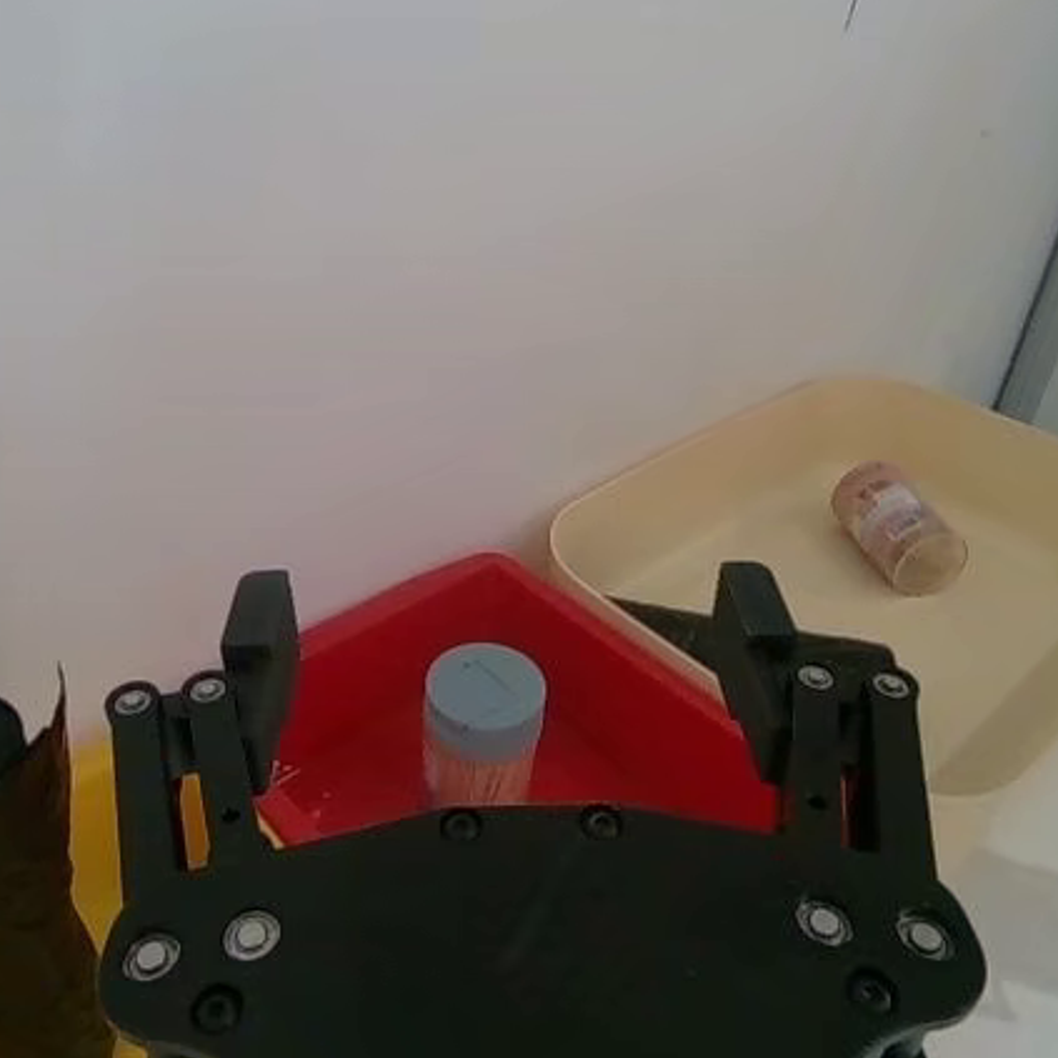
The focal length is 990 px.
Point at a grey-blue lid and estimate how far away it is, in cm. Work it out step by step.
Pixel: (483, 686)
Edge pixels: (426, 702), (544, 702)
Apparent size = 544 - 426 = 118 px
Actual size ~ 4.8 cm
Depth = focal length * actual size / apparent size = 990 * 4.8 / 118 = 40.3 cm
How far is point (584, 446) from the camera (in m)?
0.563
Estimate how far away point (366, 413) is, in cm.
43.1
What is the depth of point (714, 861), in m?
0.114
